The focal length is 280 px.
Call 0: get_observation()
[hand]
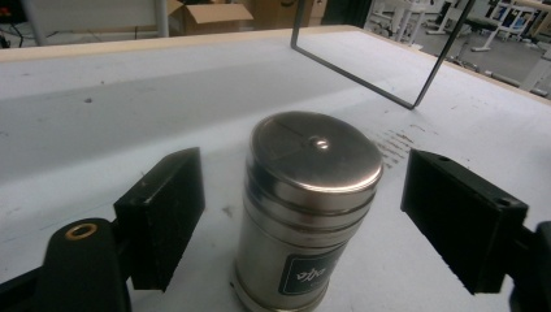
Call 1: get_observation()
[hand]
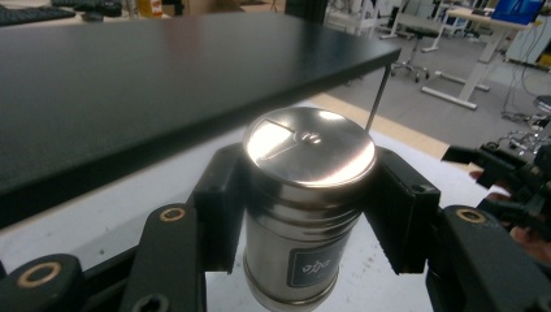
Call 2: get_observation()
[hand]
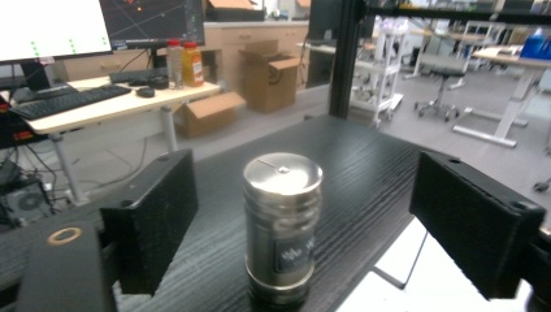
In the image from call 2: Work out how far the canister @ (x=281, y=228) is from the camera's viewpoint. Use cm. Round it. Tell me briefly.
Roughly 14 cm from the viewpoint.
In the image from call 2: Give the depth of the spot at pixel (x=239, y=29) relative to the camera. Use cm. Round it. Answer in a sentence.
I'd estimate 266 cm.
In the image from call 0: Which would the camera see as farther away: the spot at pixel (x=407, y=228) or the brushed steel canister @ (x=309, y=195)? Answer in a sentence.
The spot at pixel (x=407, y=228) is the more distant one.
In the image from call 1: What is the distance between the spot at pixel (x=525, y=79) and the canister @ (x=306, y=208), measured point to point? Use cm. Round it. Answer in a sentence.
I'd say 456 cm.
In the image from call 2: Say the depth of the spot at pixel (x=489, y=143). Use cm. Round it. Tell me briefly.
Approximately 242 cm.
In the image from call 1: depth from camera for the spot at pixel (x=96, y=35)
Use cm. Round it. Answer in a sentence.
The spot at pixel (x=96, y=35) sits about 22 cm away.
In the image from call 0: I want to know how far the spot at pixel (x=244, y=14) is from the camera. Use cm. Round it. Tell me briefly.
Around 214 cm.
